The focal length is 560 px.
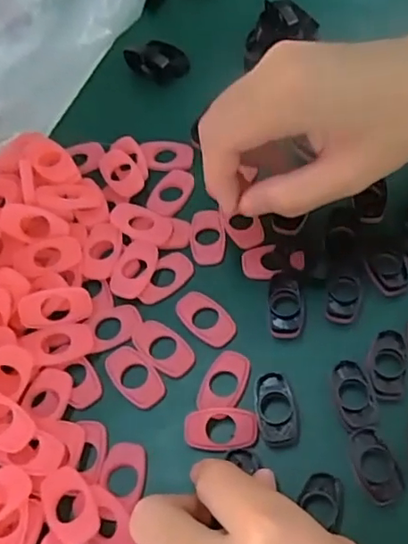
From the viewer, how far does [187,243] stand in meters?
0.305

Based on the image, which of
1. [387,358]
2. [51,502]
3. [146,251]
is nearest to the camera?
[51,502]

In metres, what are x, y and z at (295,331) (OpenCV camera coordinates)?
(0.047, 0.030, 0.271)

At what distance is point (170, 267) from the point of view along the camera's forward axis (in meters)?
0.299

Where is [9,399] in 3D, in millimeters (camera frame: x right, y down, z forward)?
(-83, 56, 254)

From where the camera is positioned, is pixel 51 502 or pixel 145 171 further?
pixel 145 171

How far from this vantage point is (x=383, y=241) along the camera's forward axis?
289 mm

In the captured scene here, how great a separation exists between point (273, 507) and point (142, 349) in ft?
0.389

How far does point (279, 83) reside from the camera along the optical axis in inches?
8.88

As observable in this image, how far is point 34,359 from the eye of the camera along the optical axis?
10.51 inches

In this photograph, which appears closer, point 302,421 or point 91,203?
point 302,421

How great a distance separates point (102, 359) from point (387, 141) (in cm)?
16.9

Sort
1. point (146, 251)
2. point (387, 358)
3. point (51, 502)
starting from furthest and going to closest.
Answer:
point (146, 251) > point (387, 358) > point (51, 502)

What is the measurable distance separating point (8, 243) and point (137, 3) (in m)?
0.199

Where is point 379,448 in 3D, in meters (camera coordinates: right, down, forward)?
(0.078, 0.078, 0.232)

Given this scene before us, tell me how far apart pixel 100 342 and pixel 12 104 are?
0.151m

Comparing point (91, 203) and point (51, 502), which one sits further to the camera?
point (91, 203)

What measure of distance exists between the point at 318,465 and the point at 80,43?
28.2 centimetres

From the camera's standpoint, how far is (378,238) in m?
0.291

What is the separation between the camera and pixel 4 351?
26.4cm

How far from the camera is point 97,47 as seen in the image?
1.207ft

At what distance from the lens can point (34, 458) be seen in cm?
24.3

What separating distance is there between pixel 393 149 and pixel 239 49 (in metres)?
0.262
